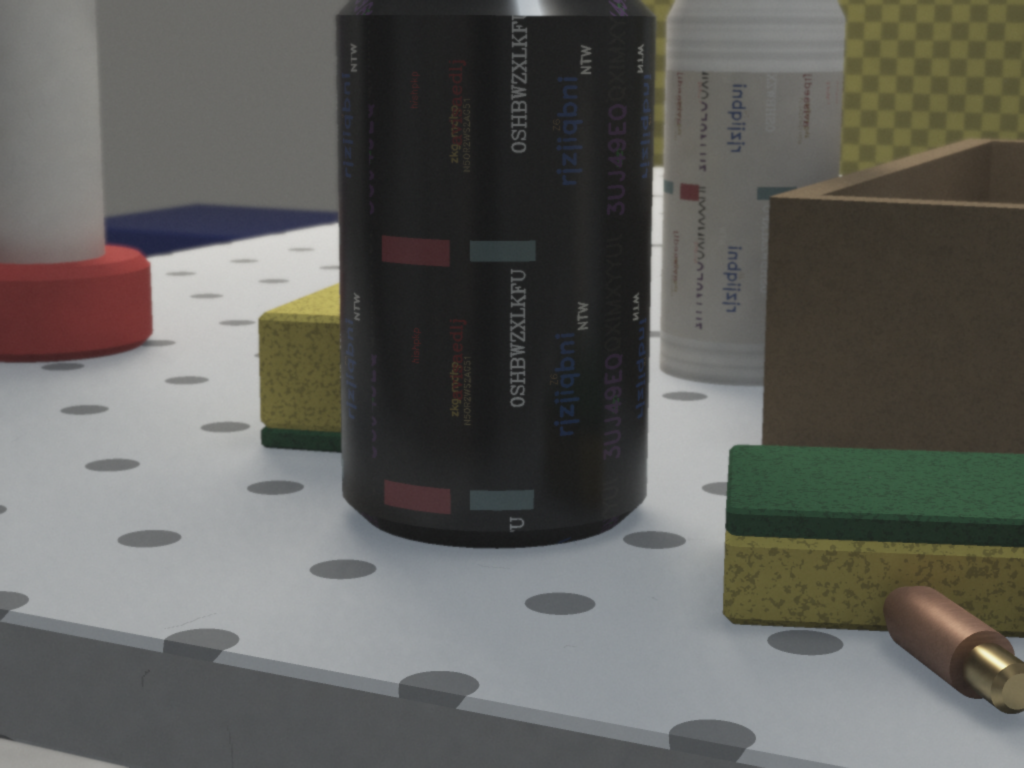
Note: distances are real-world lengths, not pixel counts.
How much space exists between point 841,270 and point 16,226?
12.54 inches

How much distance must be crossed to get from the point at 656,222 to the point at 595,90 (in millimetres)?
731

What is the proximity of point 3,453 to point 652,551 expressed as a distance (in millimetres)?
206

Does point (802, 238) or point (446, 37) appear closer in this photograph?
point (446, 37)

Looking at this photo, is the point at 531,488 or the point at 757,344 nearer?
the point at 531,488

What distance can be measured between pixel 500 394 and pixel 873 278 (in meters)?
0.14

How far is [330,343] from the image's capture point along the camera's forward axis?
522mm

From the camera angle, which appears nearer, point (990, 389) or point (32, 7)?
point (990, 389)

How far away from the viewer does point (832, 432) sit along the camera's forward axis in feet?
1.72

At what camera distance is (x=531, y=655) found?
36.1 centimetres

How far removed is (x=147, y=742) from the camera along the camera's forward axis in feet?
1.23

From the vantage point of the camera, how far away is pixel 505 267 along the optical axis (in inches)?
16.30

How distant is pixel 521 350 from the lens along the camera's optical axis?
418 millimetres

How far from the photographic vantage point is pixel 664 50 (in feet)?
5.08

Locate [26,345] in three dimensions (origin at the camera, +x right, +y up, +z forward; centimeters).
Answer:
(-17.8, 1.4, 66.0)

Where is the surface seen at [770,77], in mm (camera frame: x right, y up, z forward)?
(87, 103, 607)

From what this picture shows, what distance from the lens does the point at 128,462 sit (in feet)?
1.69
